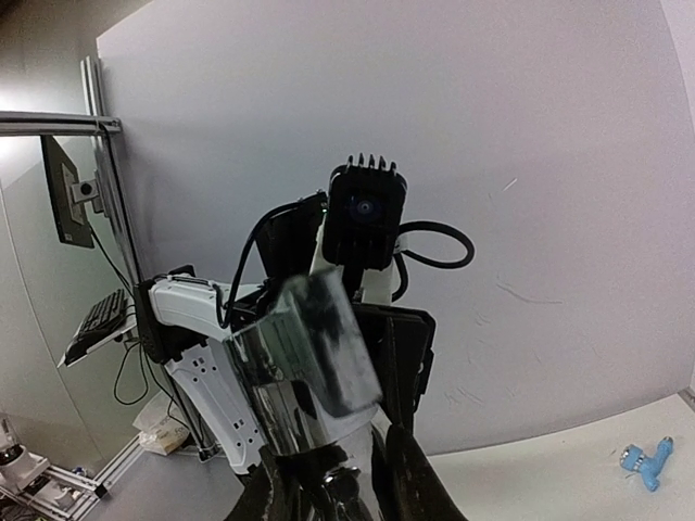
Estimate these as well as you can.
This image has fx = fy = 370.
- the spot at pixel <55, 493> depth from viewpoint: 59.2 cm
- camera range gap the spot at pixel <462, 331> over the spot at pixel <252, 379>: 49.9 cm
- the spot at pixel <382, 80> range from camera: 51.0 cm
